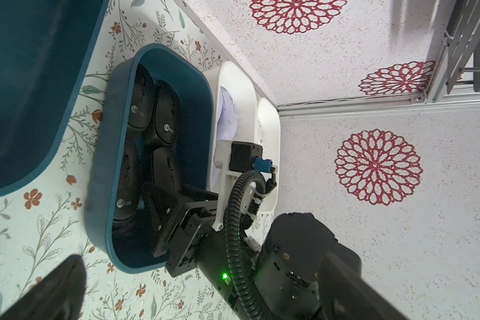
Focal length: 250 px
1. If I poke the black mouse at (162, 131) on its right side, will it slide toward the centre of the photo?
1: yes 2: no
2
2. If the two vertical halves of the frame changed places, would the black mouse be found to the right of the centre line?
1: yes 2: no
1
